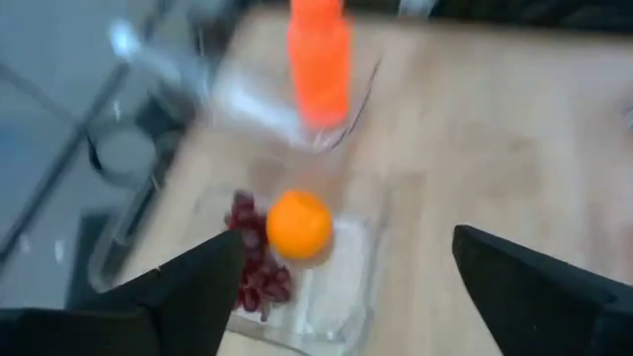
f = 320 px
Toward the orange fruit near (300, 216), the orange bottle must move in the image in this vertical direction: down.
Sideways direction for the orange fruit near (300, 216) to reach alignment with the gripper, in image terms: right.
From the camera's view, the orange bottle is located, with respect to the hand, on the left.
